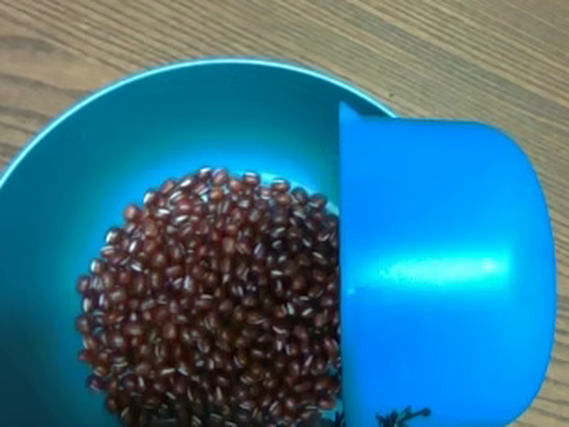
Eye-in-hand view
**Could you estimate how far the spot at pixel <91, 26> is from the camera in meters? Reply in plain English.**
Close to 0.309 m.

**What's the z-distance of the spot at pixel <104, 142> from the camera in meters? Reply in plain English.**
About 0.216 m from the camera.

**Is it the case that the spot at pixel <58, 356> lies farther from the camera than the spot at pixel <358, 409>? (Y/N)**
Y

